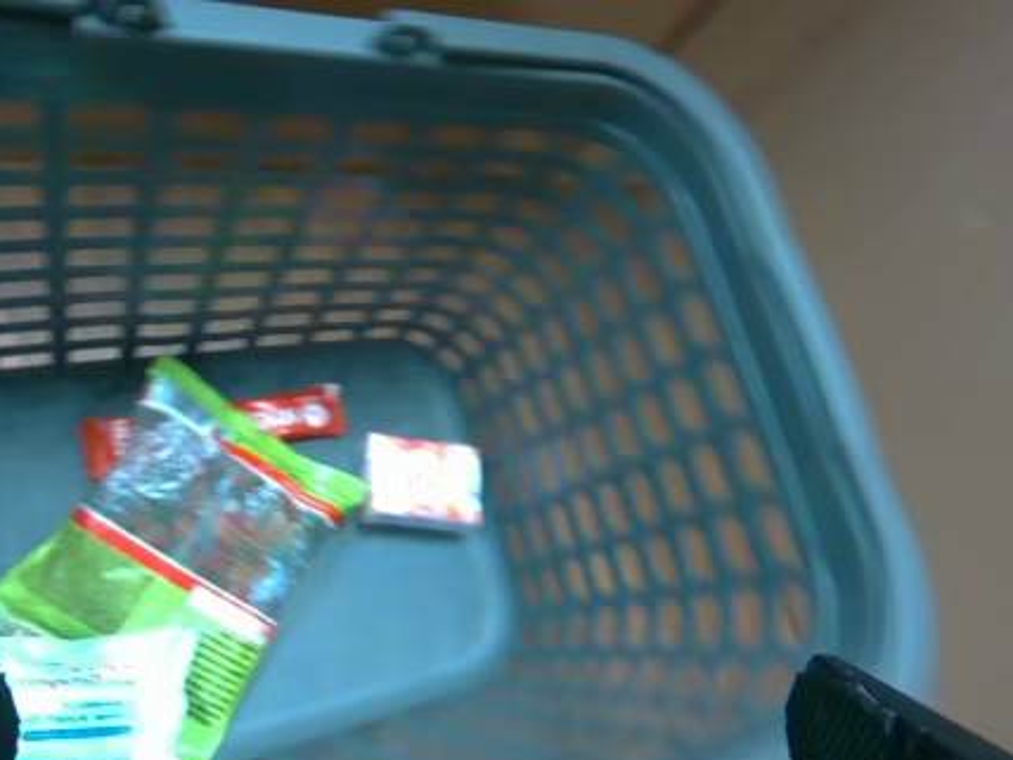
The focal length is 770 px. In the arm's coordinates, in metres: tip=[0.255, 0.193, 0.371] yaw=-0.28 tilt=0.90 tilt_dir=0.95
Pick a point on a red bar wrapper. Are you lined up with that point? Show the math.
Red bar wrapper: at (301, 415)
Going straight down, the gripper lands at: (145, 717)
Offset right in the image ≈ 0.074 m
Offset up in the image ≈ 0.180 m
Image right, in the arm's axes = (cos(yaw), sin(yaw)) = (cos(-0.28), sin(-0.28)) = (0.961, -0.276)
Image up, in the arm's axes = (-sin(yaw), cos(yaw)) = (0.276, 0.961)
Move = offset right × image right + offset up × image up = 0.074 × (0.961, -0.276) + 0.180 × (0.276, 0.961) = (0.121, 0.153) m
Target = tip + move = (0.255, 0.193) + (0.121, 0.153) = (0.376, 0.346) m
Distance to move = √(0.121² + 0.153²) = 0.195 m
Lined up (within 0.02 m)? 0.195 ≥ 0.02, so no
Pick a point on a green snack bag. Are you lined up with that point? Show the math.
Green snack bag: at (190, 536)
Going straight down, the gripper lands at: (145, 717)
Offset right in the image ≈ 0.011 m
Offset up in the image ≈ 0.091 m
Image right, in the arm's axes = (cos(yaw), sin(yaw)) = (cos(-0.28), sin(-0.28)) = (0.961, -0.276)
Image up, in the arm's axes = (-sin(yaw), cos(yaw)) = (0.276, 0.961)
Move = offset right × image right + offset up × image up = 0.011 × (0.961, -0.276) + 0.091 × (0.276, 0.961) = (0.036, 0.084) m
Target = tip + move = (0.255, 0.193) + (0.036, 0.084) = (0.291, 0.277) m
Distance to move = √(0.036² + 0.084²) = 0.091 m
Lined up (within 0.02 m)? 0.091 ≥ 0.02, so no
